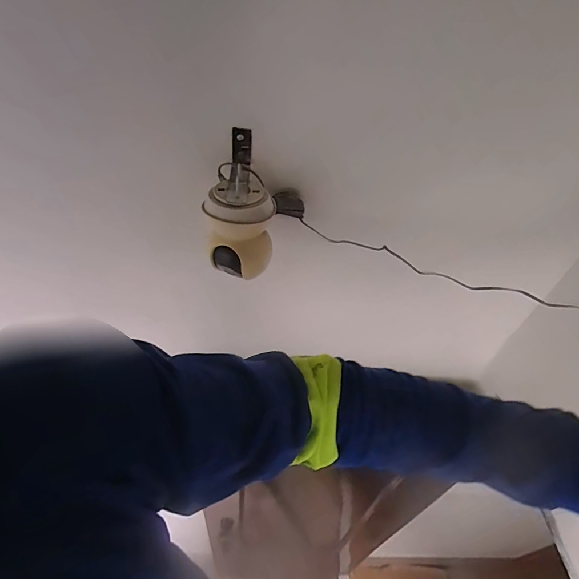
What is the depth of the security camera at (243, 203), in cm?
45.6
